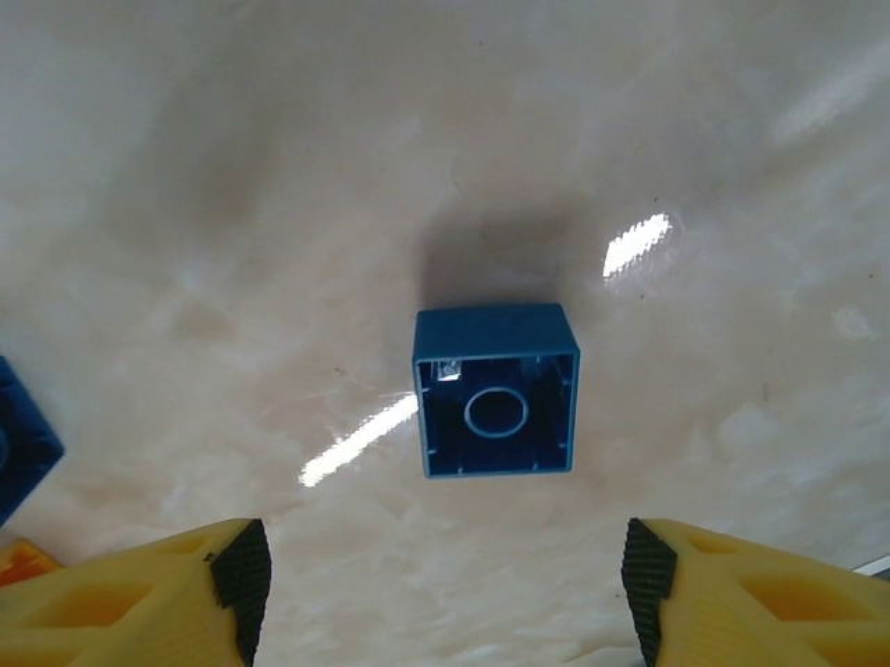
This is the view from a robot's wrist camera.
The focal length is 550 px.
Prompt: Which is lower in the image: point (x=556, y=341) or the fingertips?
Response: The fingertips

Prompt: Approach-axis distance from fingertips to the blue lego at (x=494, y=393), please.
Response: 3.3 centimeters

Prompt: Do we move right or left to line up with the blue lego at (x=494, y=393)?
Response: Right

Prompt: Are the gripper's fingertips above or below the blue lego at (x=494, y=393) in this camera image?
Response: Below

